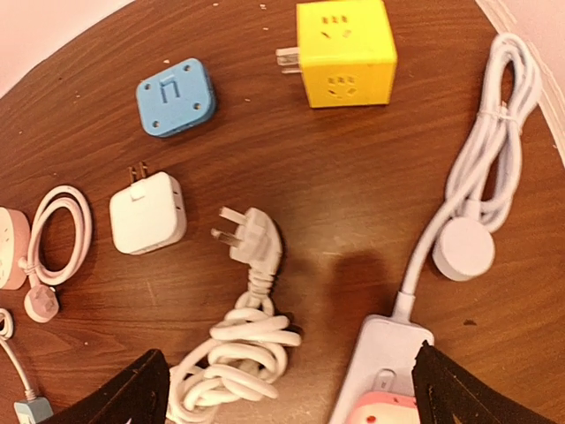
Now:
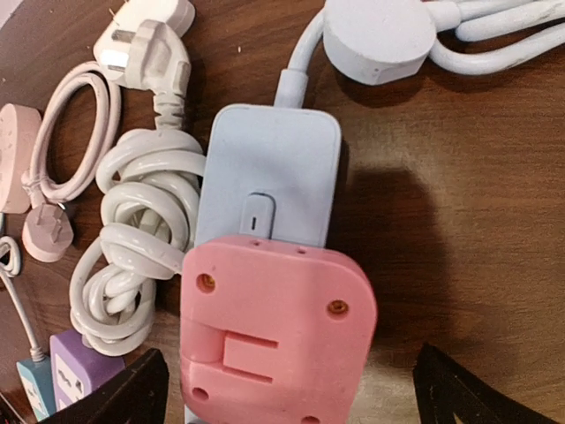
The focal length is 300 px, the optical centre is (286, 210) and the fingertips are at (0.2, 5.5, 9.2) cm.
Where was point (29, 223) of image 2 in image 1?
[30, 296]
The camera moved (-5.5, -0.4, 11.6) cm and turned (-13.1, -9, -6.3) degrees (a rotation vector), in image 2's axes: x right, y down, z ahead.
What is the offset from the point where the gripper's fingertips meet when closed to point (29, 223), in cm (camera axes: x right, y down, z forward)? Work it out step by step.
In image 1: (30, 296)
Lens distortion: too large to triangulate
Depth by eye ≈ 14.4 cm
Right of the camera ≈ -16.7 cm
Down from the camera ≈ 0.8 cm
Offset = (right, down, depth) - fingertips = (-16.7, 0.8, 14.4) - (0.2, 5.5, 9.2) = (-16.9, -4.7, 5.2) cm
Is that point where the fingertips would close? no
